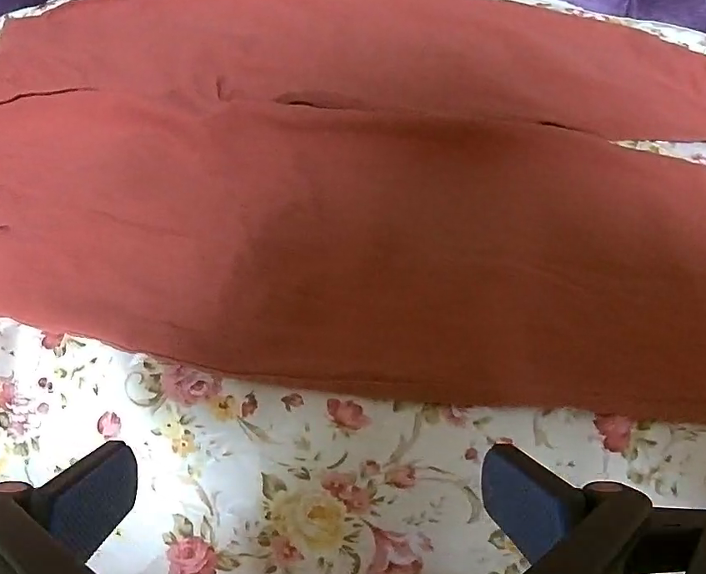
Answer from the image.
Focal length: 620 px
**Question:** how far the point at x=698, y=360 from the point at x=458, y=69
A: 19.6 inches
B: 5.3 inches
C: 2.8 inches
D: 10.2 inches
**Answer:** D

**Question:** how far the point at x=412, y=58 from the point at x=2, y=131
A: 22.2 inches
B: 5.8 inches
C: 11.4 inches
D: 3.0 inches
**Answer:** C

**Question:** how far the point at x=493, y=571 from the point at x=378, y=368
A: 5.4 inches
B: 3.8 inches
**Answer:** B

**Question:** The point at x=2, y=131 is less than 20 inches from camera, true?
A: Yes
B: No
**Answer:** A

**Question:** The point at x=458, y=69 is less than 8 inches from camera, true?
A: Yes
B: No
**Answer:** B

